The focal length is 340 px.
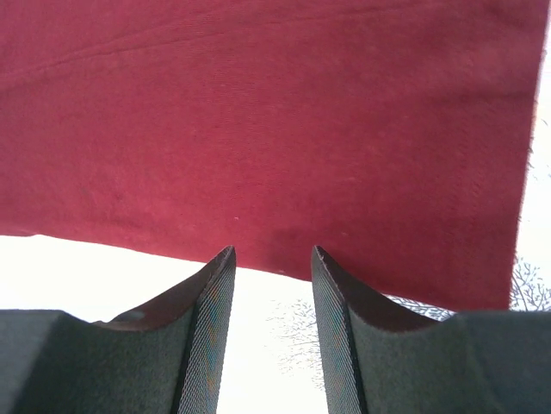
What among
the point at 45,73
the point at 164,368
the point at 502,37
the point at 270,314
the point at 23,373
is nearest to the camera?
the point at 23,373

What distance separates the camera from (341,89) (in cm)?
14.4

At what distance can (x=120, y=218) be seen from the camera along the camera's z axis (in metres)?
0.24

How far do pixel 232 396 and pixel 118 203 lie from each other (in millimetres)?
159

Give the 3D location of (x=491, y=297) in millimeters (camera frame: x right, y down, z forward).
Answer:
(89, 36, 138)

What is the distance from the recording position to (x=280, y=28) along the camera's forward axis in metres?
0.15

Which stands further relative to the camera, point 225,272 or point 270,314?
point 270,314

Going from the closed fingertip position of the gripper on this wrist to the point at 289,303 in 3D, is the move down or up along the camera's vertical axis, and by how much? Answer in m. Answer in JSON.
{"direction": "down", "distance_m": 0.033}

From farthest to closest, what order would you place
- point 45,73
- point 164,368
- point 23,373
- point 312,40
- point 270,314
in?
point 45,73 → point 270,314 → point 312,40 → point 164,368 → point 23,373

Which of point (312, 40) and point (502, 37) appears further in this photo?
point (312, 40)

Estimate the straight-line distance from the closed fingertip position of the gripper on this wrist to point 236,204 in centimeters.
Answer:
4.9

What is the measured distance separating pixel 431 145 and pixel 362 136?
0.091 feet

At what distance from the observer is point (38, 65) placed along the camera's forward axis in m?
0.25

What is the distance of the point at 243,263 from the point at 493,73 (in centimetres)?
14.7

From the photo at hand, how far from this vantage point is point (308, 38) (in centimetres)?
14.4

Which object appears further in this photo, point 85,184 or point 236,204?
point 85,184

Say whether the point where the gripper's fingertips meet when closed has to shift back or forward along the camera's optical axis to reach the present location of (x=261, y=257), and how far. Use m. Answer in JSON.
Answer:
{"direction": "forward", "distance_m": 0.040}

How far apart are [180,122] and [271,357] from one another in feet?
0.50

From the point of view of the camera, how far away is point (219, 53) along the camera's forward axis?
0.17 metres

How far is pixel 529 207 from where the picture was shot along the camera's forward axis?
0.403 feet

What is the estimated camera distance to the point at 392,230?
152 mm

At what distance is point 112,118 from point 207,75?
0.280 feet

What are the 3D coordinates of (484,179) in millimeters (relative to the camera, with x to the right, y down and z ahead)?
(79, -12, 127)

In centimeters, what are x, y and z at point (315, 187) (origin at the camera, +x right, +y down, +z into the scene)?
(1.9, -1.1, 16.4)

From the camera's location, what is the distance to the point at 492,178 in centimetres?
12.5

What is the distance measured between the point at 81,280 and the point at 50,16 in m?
0.21

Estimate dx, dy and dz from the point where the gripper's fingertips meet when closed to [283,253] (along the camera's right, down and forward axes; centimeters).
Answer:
(0.6, 0.4, 3.3)
